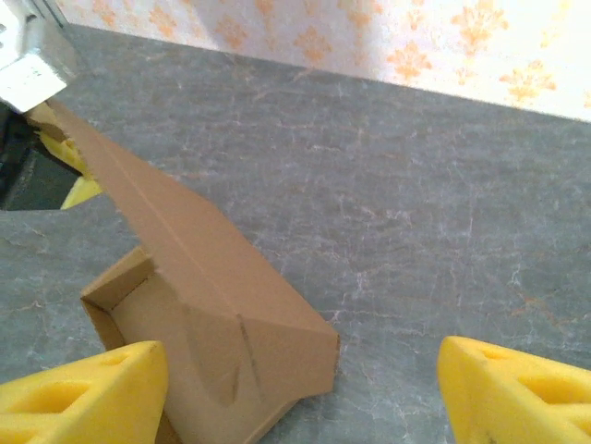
pixel (23, 70) distance from lens: 7.6 inches
pixel (546, 360) distance to camera: 3.0 inches
pixel (524, 143) depth estimate: 16.7 inches
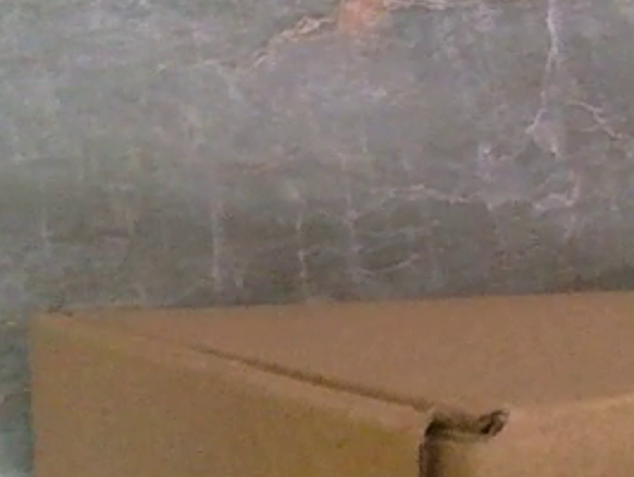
pixel (523, 91) distance from lens: 9.9 inches
pixel (463, 237) distance to camera: 9.7 inches
pixel (287, 239) depth estimate: 8.8 inches
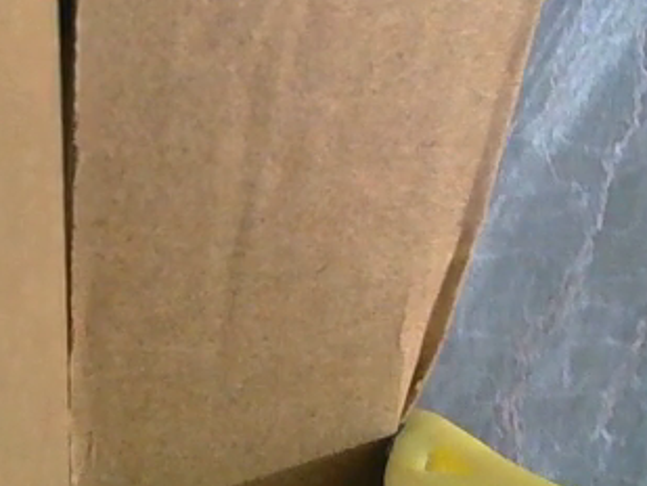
pixel (645, 361) distance from lens: 10.1 inches
pixel (620, 388) distance to camera: 10.2 inches
pixel (363, 304) depth estimate: 3.0 inches
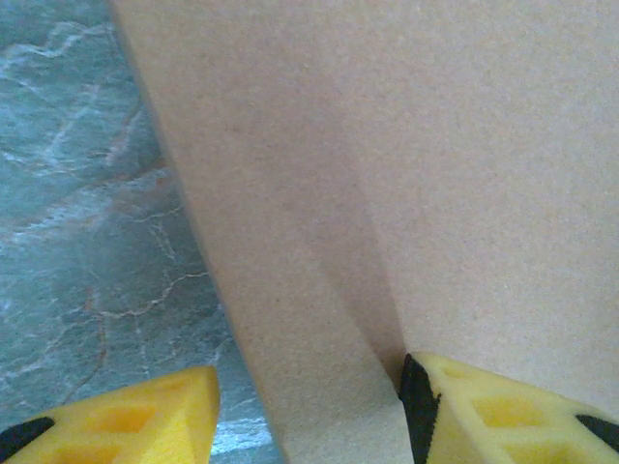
pixel (557, 266) distance from lens: 4.8 inches
pixel (283, 388) distance to camera: 4.3 inches
pixel (574, 418) depth estimate: 2.5 inches
